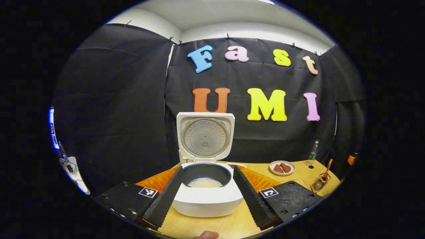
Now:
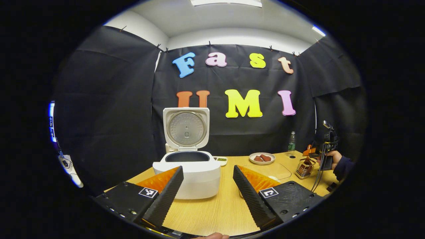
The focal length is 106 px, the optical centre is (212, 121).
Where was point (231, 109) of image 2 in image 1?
[253, 110]
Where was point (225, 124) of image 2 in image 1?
[246, 127]
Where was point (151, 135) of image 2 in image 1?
[164, 135]
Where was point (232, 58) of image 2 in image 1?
[254, 53]
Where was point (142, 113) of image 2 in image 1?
[154, 112]
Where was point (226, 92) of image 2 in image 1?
[249, 91]
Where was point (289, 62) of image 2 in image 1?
[313, 62]
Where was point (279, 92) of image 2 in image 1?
[304, 94]
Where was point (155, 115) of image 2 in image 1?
[168, 113]
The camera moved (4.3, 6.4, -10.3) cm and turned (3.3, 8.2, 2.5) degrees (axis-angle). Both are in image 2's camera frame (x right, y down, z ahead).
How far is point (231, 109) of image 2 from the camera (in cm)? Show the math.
In image 1: (253, 110)
Lens distortion: small
Corrected for the turn = (253, 110) rotated by (-3.3, -8.2, -2.5) degrees = (236, 115)
Parallax in y = 115 - 109 = 6 px, too small to triangulate
Depth ≈ 95.8 cm
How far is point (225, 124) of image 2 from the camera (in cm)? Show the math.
In image 1: (246, 127)
Lens distortion: small
Corrected for the turn = (246, 127) rotated by (-3.3, -8.2, -2.5) degrees = (230, 132)
Parallax in y = 132 - 124 = 8 px, too small to triangulate
Depth ≈ 95.3 cm
